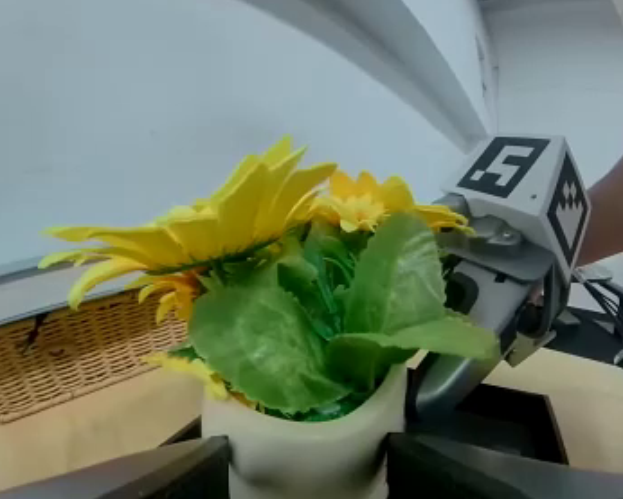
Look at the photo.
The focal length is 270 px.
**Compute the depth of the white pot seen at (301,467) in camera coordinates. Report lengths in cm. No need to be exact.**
It's about 7 centimetres away.

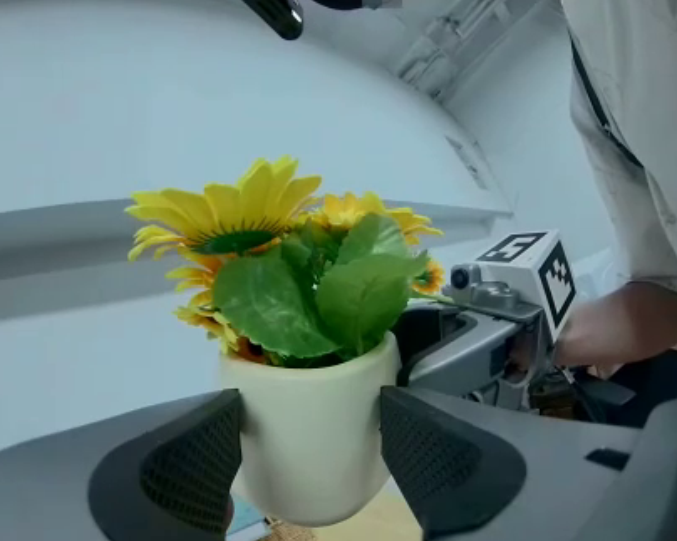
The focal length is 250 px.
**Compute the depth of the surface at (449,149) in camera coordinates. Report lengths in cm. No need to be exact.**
It's about 185 centimetres away.

